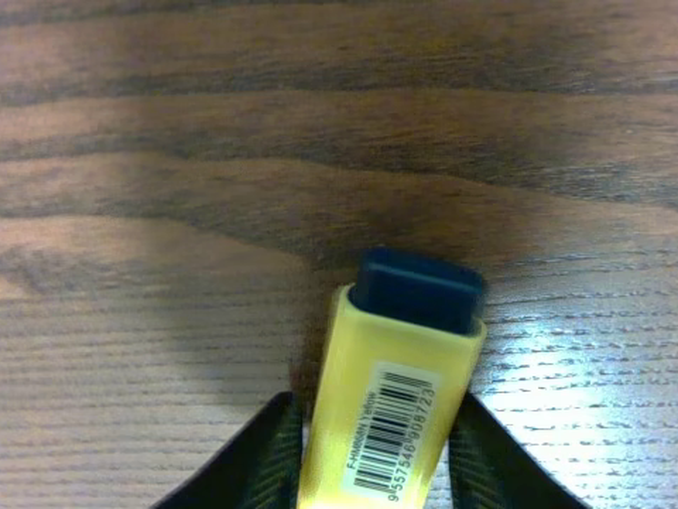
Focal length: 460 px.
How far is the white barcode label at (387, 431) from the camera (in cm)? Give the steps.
Real span ≈ 1.2 cm
Edges: (357, 422), (421, 441)
Span in the image = √((421 − 357)² + (441 − 422)²) = 67 px
Distance = focal length × real span ÷ span in the image = 460 × 1.2 ÷ 67 = 8.2 cm
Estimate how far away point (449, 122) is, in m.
0.076
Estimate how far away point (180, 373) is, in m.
0.098
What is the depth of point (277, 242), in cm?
8.6
